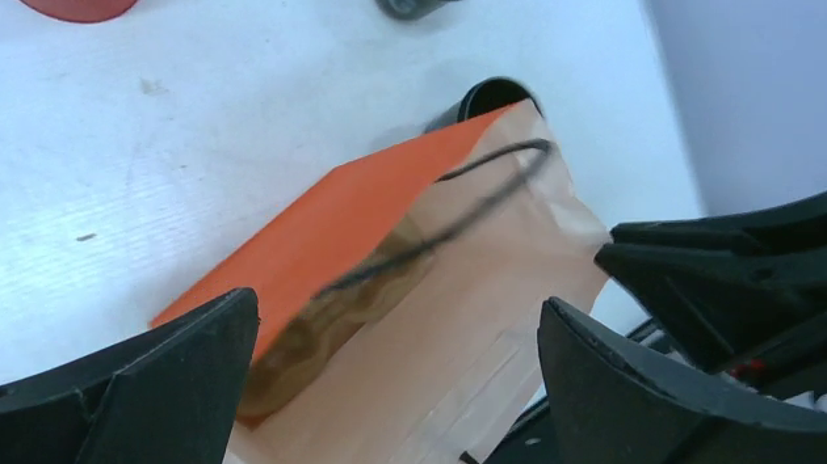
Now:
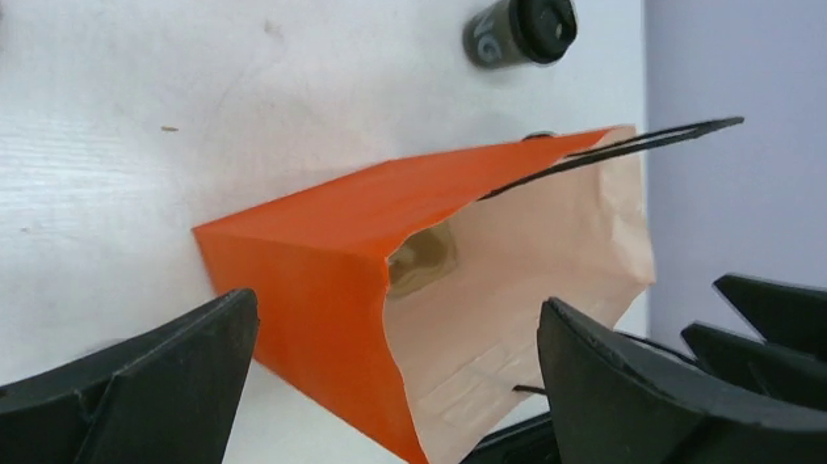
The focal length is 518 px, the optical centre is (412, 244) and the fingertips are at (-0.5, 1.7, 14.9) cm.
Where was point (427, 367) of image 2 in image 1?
[383, 432]
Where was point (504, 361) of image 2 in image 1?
[457, 413]
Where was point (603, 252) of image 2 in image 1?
[556, 240]
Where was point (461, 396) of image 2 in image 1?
out of view
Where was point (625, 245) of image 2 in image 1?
[574, 230]
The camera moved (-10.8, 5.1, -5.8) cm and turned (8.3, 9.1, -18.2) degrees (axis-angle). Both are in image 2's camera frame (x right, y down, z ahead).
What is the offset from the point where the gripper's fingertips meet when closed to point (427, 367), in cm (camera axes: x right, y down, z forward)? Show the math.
In image 1: (383, 432)
Lens distortion: small
Without the rotation = (383, 432) rotated by (-8.3, -9.1, 18.2) degrees = (219, 494)
Parallax in x = 219 - 427 = -208 px
Pixels from centre = 219 - 412 = -193 px
Depth = (focal length * move right - pixels from centre * move ahead) / parallax = (518 * (-10.8) - (-193) * (-5.8)) / (-208) = (-5594.4 - 1119.4) / (-208) = -6713.8 / (-208) = 32.3 cm
Right of the camera = (x - centre x) * depth / focal length = (427 - 412) * 32.3 / 518 = 0.9 cm
Down from the camera = (y - centre y) * depth / focal length = (367 - 244) * 32.3 / 518 = 7.7 cm
From the fingertips = (right, down, depth) - fingertips = (0.9, 7.7, 32.3) - (-0.5, 1.7, 14.9) = (1.4, 6.0, 17.4) cm
Between the fingers? no
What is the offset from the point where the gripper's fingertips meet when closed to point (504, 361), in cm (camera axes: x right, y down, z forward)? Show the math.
In image 1: (457, 413)
Lens distortion: small
Without the rotation = (457, 413) rotated by (-8.3, -9.1, 18.2) degrees = (305, 494)
Parallax in x = 305 - 504 = -199 px
Pixels from centre = 305 - 412 = -107 px
Depth = (focal length * move right - pixels from centre * move ahead) / parallax = (518 * (-10.8) - (-107) * (-5.8)) / (-199) = (-5594.4 - 620.6) / (-199) = -6215 / (-199) = 31.2 cm
Right of the camera = (x - centre x) * depth / focal length = (504 - 412) * 31.2 / 518 = 5.5 cm
Down from the camera = (y - centre y) * depth / focal length = (361 - 244) * 31.2 / 518 = 7.0 cm
From the fingertips = (right, down, depth) - fingertips = (5.5, 7.0, 31.2) - (-0.5, 1.7, 14.9) = (6.0, 5.3, 16.3) cm
Between the fingers? no
